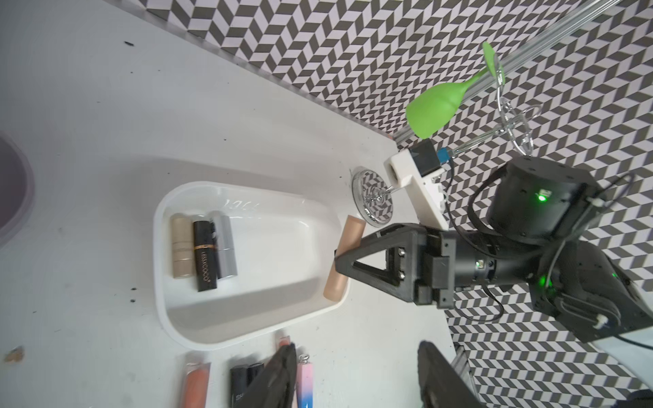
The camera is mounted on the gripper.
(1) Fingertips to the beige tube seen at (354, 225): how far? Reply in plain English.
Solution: Distance from the fingertips to the beige tube seen at (354, 225): 14.3 centimeters.
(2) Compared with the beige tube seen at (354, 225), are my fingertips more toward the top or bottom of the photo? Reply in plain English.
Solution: The fingertips are nearer the bottom of the photo than the beige tube seen at (354, 225).
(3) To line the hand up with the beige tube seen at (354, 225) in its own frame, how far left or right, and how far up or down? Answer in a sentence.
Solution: To center the beige tube seen at (354, 225) on the tool axis, the gripper moves 0.9 centimeters to the right and 2.2 centimeters down.
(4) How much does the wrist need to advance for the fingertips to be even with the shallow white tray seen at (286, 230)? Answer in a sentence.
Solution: Only counting the approach direction, the shallow white tray seen at (286, 230) is forward of the fingertip plane by 28.9 centimeters.
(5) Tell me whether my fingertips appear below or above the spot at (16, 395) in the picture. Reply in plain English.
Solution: The fingertips appear above the spot at (16, 395) in the picture.
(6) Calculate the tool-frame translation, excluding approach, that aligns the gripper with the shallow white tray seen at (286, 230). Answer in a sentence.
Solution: To center the shallow white tray seen at (286, 230) on the tool axis, the gripper moves 10.5 centimeters to the left and 11.1 centimeters down.
